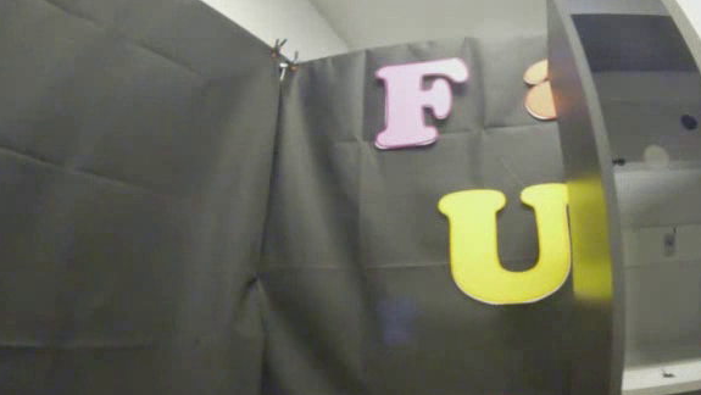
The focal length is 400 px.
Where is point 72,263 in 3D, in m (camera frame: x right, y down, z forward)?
(-0.568, 0.134, 0.628)

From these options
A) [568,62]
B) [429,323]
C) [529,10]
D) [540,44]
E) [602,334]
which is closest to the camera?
[602,334]

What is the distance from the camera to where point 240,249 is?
3.509 ft

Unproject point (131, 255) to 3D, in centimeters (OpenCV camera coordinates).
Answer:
(-49.4, 13.4, 76.3)

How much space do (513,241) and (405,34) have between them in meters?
2.598

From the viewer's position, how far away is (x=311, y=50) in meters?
2.485

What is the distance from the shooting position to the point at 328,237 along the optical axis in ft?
3.600

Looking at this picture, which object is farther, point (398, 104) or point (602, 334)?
point (398, 104)

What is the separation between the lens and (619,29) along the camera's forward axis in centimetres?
51.6

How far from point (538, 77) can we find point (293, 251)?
37.89 inches

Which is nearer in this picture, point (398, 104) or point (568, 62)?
point (568, 62)

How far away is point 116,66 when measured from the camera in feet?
2.629

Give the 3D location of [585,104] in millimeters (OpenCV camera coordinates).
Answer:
(306, -148, 436)

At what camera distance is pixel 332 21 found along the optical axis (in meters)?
2.833

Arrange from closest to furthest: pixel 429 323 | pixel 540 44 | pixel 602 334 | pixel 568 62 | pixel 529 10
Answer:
pixel 602 334 → pixel 568 62 → pixel 429 323 → pixel 540 44 → pixel 529 10

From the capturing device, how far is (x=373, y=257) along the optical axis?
105.1 centimetres

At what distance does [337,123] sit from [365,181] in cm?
26.6

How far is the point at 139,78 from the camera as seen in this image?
86.8cm

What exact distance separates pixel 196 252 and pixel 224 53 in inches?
29.43

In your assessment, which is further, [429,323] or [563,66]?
[429,323]

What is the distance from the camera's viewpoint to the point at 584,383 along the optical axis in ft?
1.524

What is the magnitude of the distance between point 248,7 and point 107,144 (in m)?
1.512

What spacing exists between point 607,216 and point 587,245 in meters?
0.158
